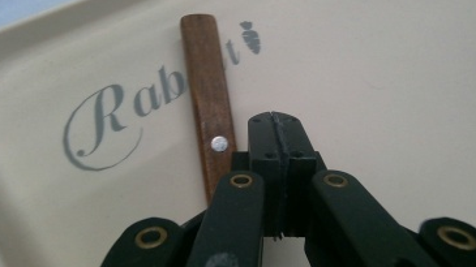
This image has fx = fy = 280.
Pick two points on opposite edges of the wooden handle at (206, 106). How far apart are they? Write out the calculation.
Physical size ≈ 1.4 cm
Endpoints: (194, 108), (229, 103)
Apparent size = √((229 − 194)² + (108 − 103)²) = 35 px
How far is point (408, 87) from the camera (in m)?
0.149
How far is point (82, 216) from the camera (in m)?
0.100
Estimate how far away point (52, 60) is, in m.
0.118
